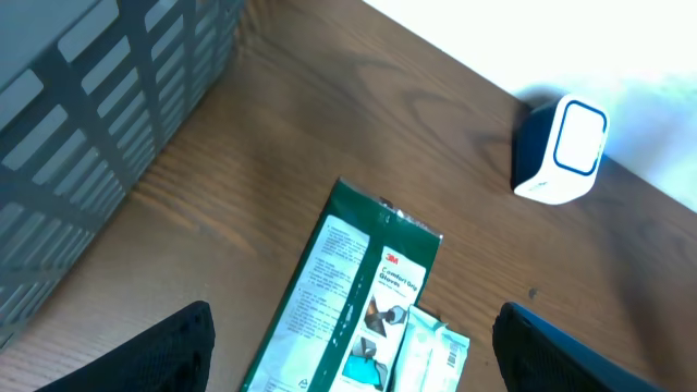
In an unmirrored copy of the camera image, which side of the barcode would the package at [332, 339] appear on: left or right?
Left.
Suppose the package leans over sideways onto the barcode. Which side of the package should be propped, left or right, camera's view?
Right.
